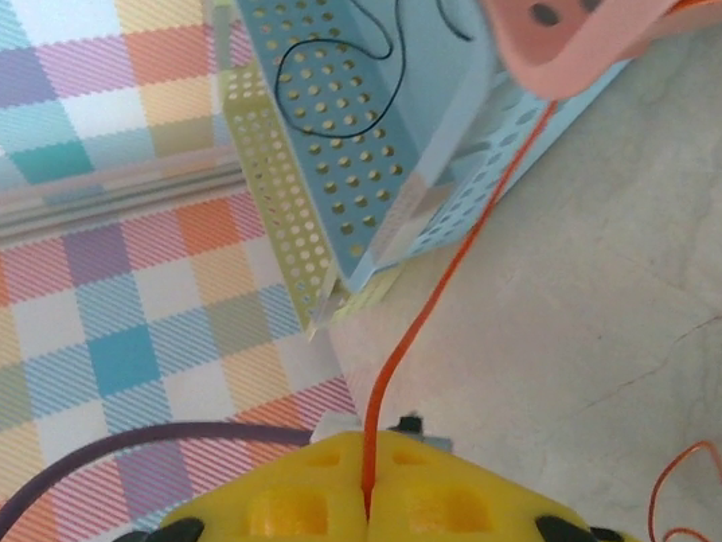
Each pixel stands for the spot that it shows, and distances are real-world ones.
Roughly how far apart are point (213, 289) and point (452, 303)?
548 millimetres

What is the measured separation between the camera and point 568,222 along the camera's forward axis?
25.1cm

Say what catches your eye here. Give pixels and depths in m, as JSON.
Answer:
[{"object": "blue basket", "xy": [339, 124], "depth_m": 0.356}]

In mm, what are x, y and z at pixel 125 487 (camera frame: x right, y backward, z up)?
(-326, -730, -299)

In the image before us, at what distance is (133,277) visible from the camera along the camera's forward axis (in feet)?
2.699

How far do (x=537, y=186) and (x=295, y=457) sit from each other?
0.715 ft

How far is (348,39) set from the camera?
0.380 m

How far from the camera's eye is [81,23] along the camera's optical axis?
51.8 centimetres

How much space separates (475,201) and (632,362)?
104 mm

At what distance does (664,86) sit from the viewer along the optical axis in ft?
0.605

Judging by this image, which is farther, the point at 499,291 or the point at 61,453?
the point at 61,453

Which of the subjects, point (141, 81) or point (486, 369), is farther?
point (141, 81)

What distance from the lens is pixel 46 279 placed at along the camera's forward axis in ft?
2.604

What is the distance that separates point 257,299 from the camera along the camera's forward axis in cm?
85.5

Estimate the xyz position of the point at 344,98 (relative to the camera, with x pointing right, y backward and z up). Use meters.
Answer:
(-0.011, -0.364, 0.120)

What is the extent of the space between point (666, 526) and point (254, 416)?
0.633 metres

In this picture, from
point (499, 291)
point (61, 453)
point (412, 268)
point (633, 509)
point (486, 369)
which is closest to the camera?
point (633, 509)

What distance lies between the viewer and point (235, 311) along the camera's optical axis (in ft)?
2.759
